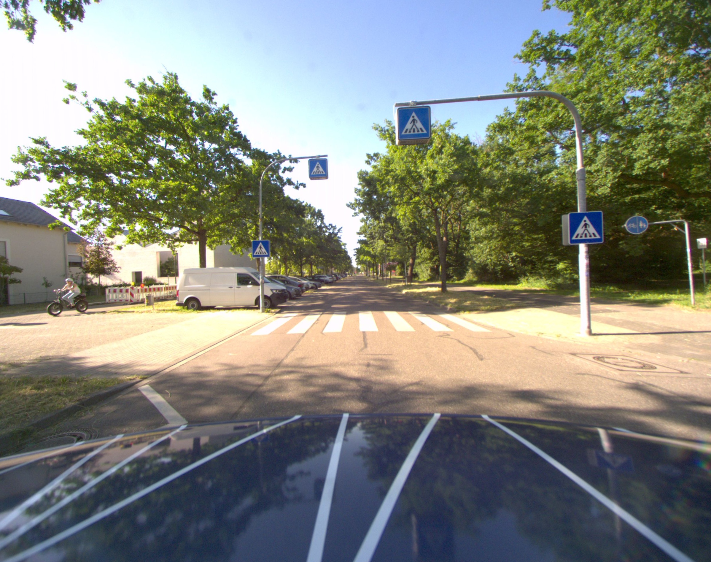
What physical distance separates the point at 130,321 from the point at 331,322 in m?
8.20

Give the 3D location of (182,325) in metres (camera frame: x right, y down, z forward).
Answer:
(-6.34, 1.60, 9.64)

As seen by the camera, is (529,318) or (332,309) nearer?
(529,318)

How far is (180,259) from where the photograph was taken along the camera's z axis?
141ft

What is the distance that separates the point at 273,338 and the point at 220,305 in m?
6.54

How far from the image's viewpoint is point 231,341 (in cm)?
724

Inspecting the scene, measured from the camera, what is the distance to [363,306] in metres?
13.7

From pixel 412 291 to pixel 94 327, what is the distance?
19.4 m

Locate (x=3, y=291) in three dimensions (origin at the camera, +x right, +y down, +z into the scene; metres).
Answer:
(-28.58, 0.82, 20.88)

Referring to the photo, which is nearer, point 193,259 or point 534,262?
point 534,262

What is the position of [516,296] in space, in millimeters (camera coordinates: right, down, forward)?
(9331, 877, 16012)

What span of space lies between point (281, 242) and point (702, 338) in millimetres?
26168

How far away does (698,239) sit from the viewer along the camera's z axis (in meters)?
14.7

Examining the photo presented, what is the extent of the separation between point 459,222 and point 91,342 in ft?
187

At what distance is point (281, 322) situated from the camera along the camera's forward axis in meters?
10.0

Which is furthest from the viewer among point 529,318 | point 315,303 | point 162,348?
point 315,303

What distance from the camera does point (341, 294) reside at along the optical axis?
2243cm

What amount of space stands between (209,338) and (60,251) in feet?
96.2

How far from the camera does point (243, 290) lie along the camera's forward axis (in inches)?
490

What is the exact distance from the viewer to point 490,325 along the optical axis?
8.80m

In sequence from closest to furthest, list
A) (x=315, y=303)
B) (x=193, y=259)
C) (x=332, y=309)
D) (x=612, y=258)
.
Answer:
(x=332, y=309)
(x=315, y=303)
(x=612, y=258)
(x=193, y=259)

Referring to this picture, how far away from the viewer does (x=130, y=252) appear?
44.5 meters
